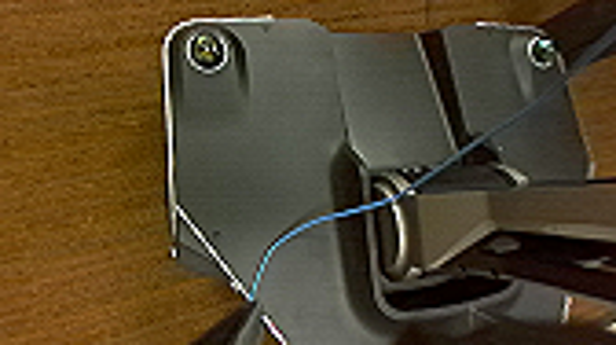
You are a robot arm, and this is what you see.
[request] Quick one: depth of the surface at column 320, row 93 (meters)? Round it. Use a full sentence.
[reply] Relative to the camera, the surface at column 320, row 93 sits at a depth of 0.46 meters.
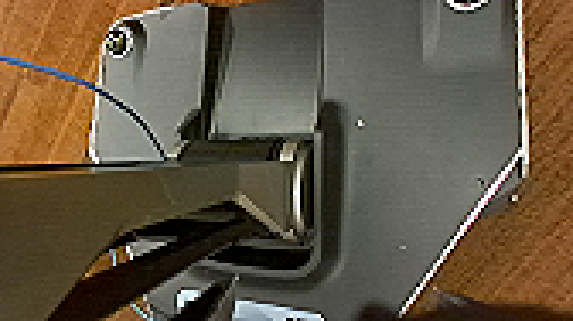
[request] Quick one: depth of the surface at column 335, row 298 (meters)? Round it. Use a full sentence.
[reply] Relative to the camera, the surface at column 335, row 298 sits at a depth of 0.37 meters.
